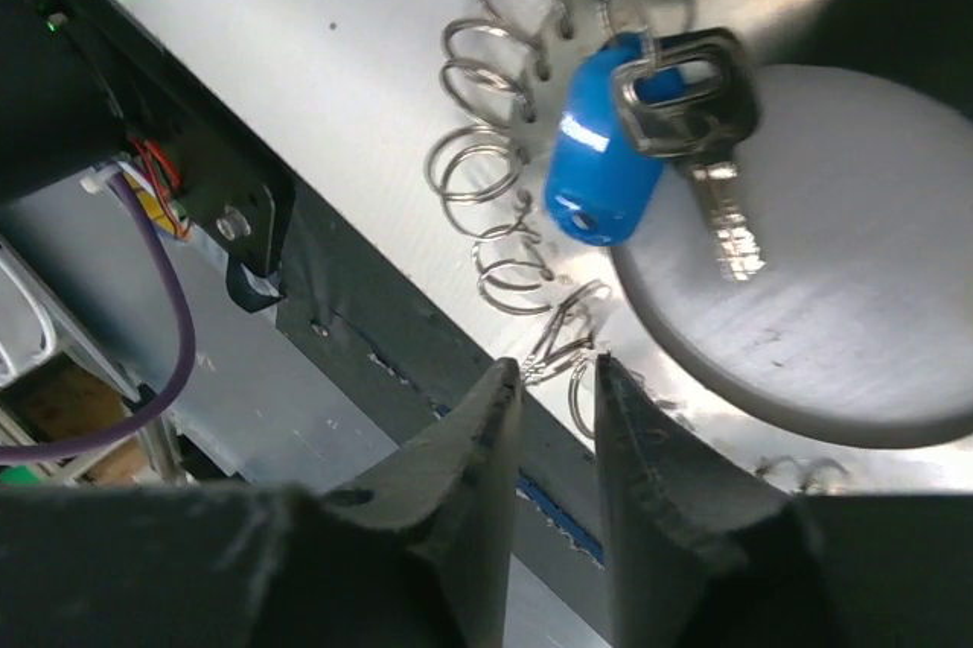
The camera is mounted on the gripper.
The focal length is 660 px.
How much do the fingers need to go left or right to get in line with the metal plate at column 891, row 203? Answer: 0.056 meters to the right.
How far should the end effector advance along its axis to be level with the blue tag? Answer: ~0.012 meters.
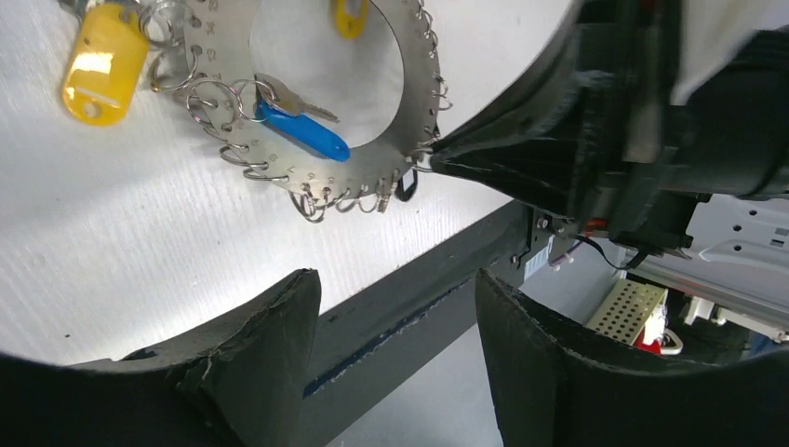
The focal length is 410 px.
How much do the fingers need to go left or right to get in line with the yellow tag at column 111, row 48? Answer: 0.117 meters to the left.
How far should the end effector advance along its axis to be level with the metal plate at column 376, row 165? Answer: ~0.092 meters.
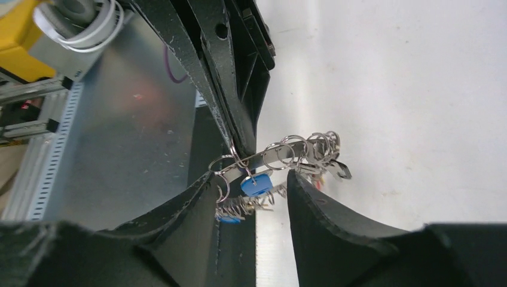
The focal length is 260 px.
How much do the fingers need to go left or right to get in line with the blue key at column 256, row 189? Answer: 0.003 meters to the right.
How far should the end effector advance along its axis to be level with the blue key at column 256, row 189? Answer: ~0.009 meters.
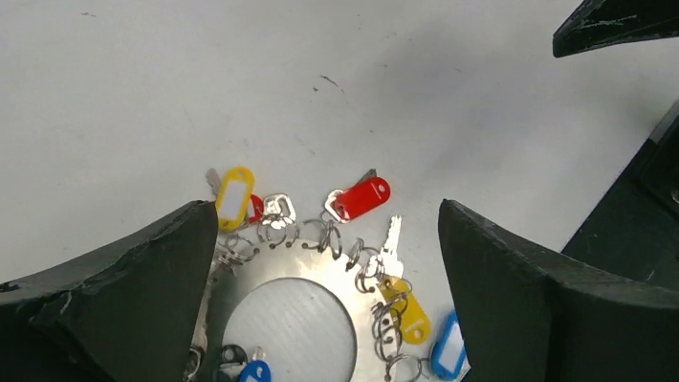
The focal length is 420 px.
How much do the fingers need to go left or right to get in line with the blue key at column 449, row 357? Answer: 0.082 meters to the right.
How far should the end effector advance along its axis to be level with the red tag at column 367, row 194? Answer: ~0.102 meters.
